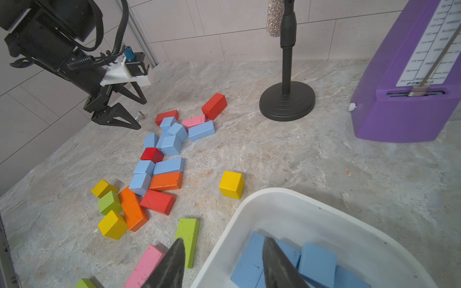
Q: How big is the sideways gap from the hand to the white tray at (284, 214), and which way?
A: Right by 8.0 cm
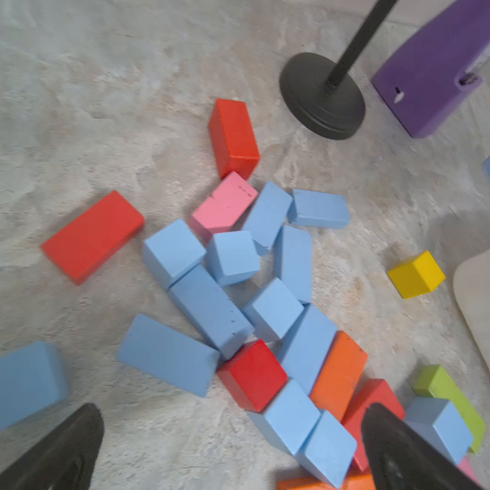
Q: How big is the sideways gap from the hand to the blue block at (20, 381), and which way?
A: Left by 9.9 cm
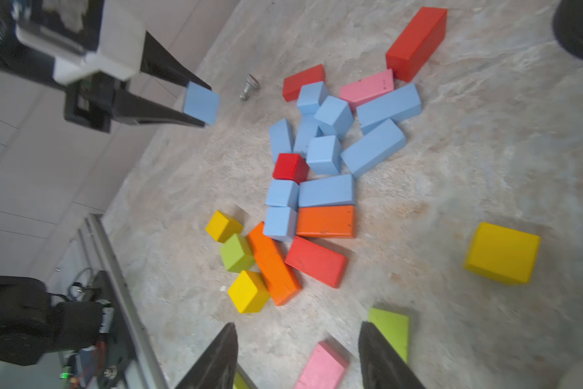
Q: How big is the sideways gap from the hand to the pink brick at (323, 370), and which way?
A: Right by 2.1 cm
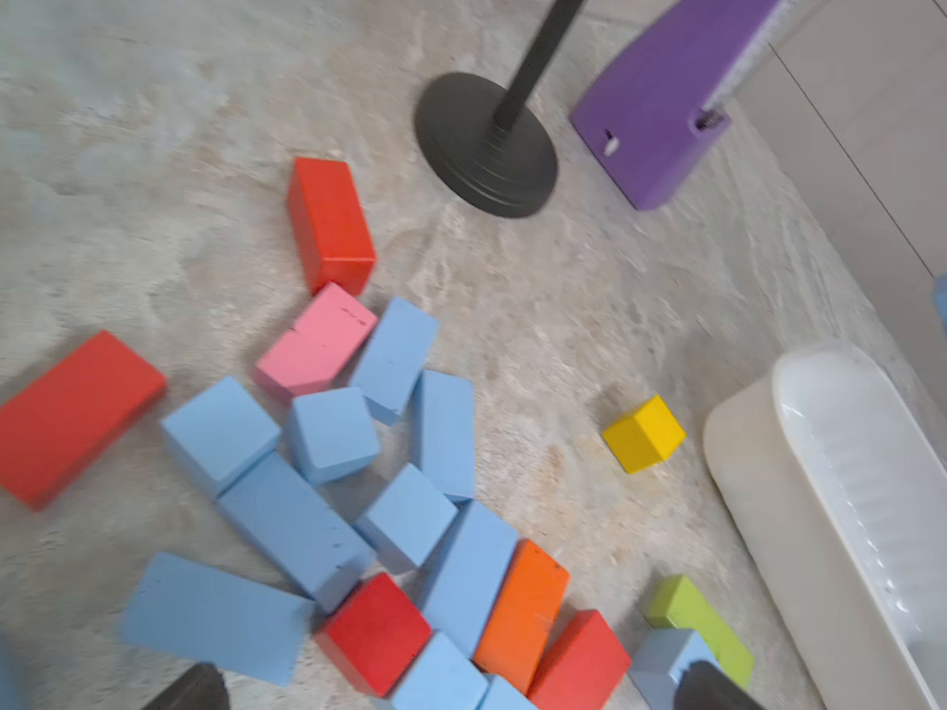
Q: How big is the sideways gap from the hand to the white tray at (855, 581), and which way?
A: Right by 21.0 cm
